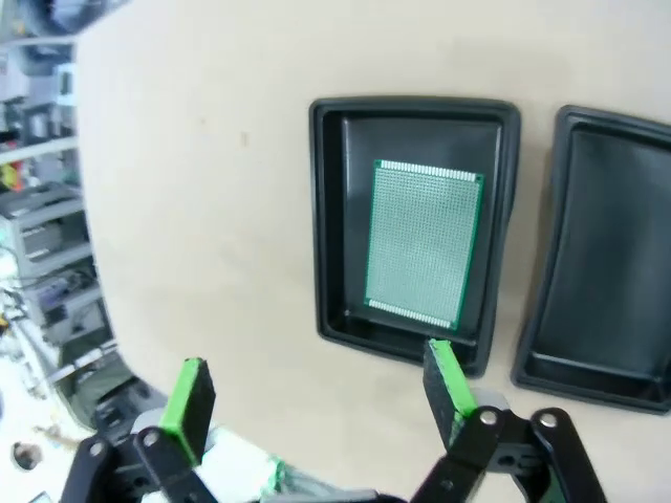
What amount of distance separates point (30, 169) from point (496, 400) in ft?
12.446

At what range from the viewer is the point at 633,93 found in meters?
0.168

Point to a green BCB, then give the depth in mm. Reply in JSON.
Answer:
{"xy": [426, 242], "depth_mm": 272}

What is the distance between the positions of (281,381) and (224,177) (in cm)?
22.7

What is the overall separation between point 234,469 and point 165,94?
690mm

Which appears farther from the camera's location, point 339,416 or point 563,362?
point 339,416

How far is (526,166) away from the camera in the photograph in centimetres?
22.1

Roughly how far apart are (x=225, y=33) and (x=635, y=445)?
0.522 m

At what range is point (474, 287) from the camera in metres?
0.264

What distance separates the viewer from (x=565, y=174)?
0.188 metres

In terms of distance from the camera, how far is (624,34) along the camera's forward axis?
0.513 feet

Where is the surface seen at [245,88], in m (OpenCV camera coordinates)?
(-0.081, -0.151, 0.303)

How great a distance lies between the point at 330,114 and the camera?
0.249 metres

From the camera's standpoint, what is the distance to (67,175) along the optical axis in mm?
2237

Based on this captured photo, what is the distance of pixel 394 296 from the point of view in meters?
0.299

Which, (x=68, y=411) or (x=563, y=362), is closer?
(x=563, y=362)

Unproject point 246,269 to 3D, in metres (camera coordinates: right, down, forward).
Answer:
(-0.091, 0.010, 0.372)
